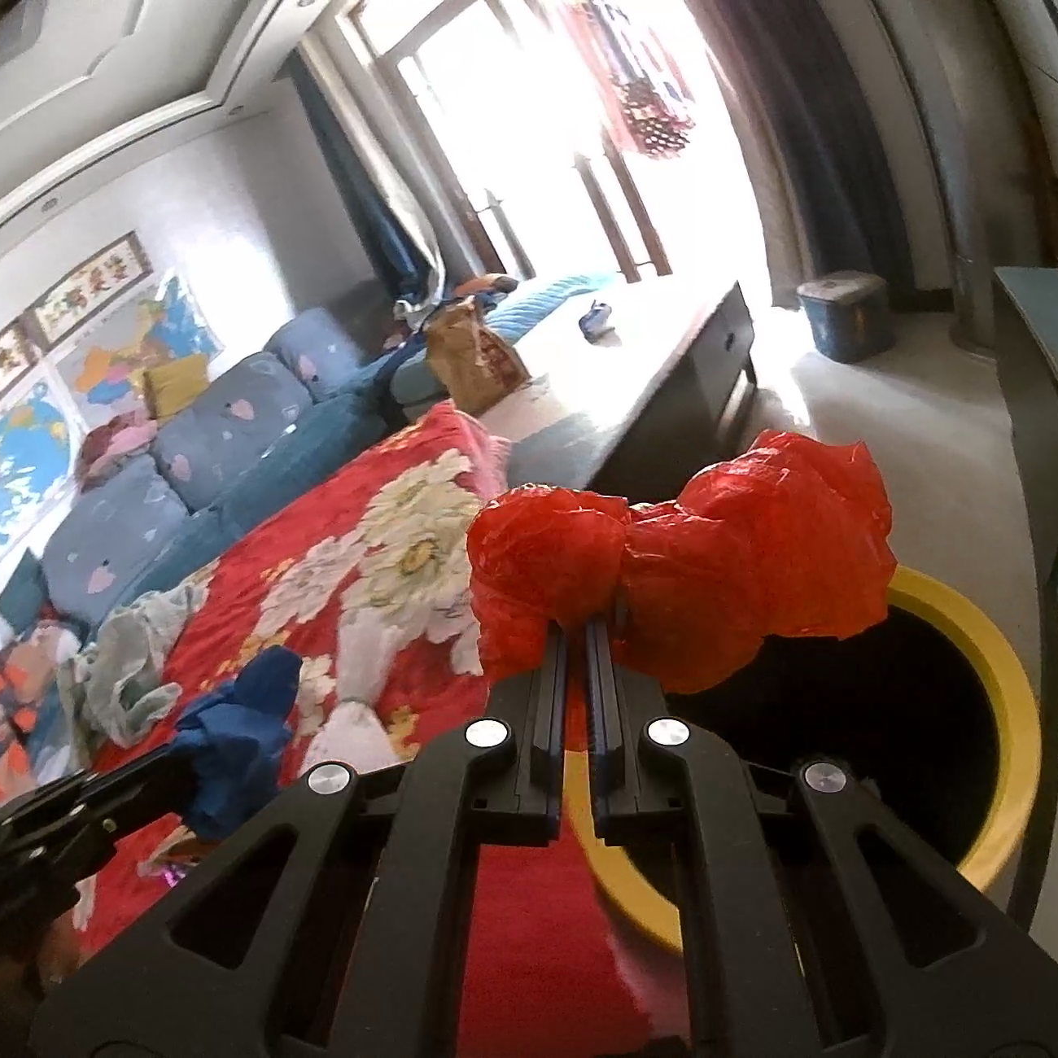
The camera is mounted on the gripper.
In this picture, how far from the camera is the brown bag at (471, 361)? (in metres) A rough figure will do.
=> 1.07 metres
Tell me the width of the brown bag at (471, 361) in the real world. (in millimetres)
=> 168 millimetres
